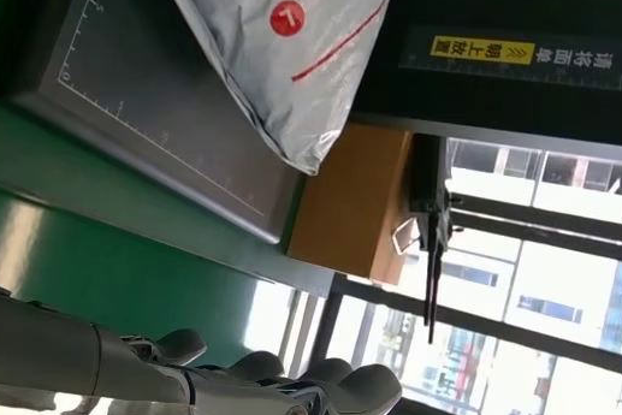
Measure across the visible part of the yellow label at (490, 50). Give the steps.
True size ≈ 9.3 cm
Edges: (434, 45), (533, 54)
Size in the image = √((533 - 434)² + (54 - 45)²) = 99 px
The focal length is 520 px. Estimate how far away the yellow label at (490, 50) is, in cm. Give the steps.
Distance from the camera = focal length × true size / size in the image = 520 × 9.3 / 99 = 48.8 cm
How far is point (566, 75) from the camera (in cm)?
47.2
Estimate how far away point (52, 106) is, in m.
0.28
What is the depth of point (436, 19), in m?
0.53
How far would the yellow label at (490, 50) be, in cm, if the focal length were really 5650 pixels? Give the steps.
Distance from the camera = focal length × true size / size in the image = 5650 × 9.3 / 99 = 530.8 cm
